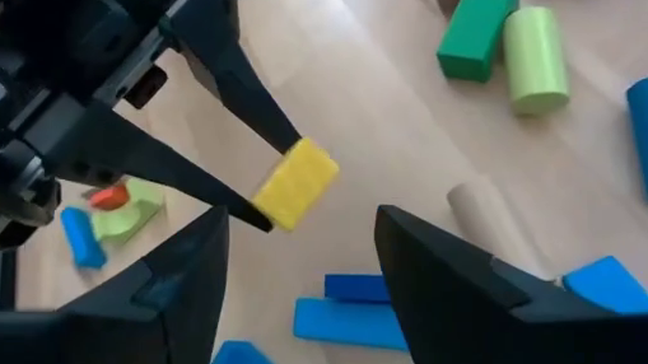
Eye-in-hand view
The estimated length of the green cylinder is sixty-five millimetres.
